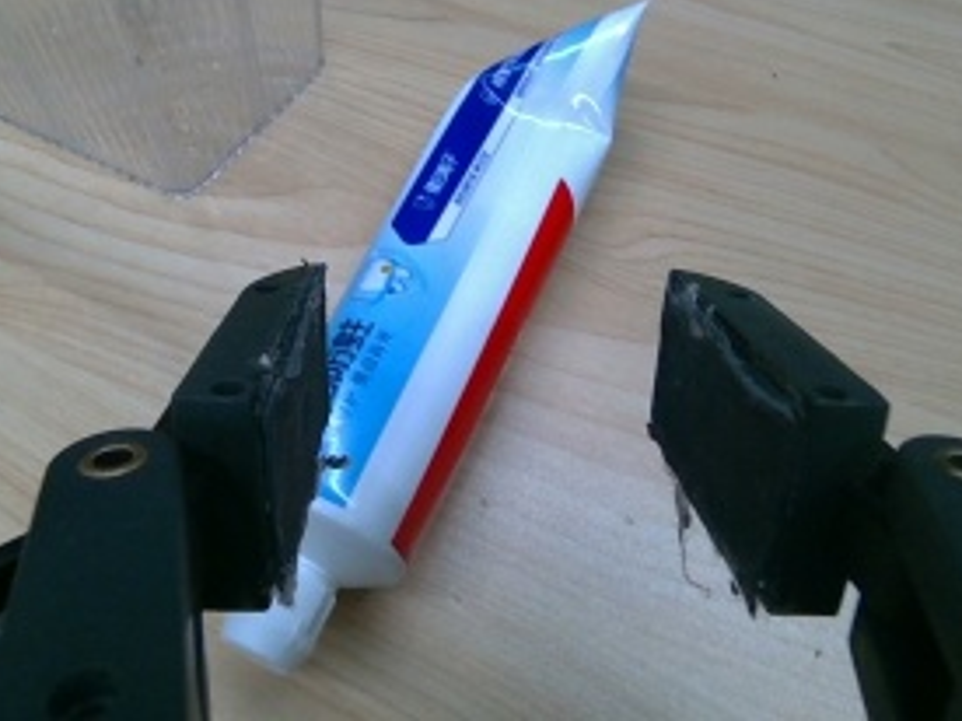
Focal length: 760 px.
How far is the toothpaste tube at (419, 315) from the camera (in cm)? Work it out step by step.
True span ≈ 3.8 cm
Opposite edges: (351, 282), (505, 358)
Span in the image = √((505 - 351)² + (358 - 282)²) = 172 px
Distance from the camera = focal length × true span / span in the image = 760 × 3.8 / 172 = 16.8 cm
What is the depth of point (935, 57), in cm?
27.6
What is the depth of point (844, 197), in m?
0.234
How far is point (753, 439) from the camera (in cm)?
8.0
